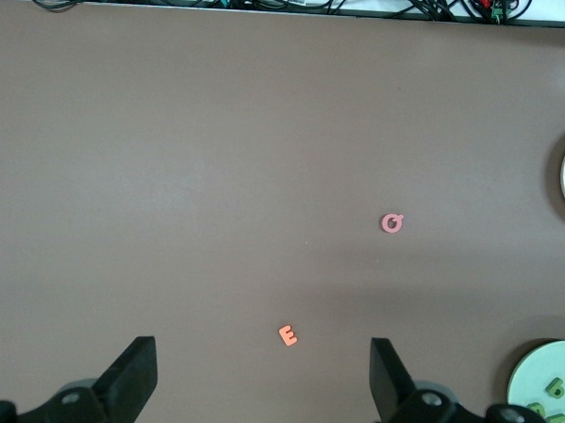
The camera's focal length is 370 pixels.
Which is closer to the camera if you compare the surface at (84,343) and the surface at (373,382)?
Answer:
The surface at (373,382).
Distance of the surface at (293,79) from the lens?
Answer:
24.8 inches.
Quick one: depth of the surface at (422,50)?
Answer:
24.9 inches.
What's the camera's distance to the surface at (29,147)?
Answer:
24.6 inches.
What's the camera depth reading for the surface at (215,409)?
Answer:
24.5 inches.
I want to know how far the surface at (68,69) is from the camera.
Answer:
24.7 inches.
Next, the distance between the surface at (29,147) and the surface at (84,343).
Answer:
13.7 inches.
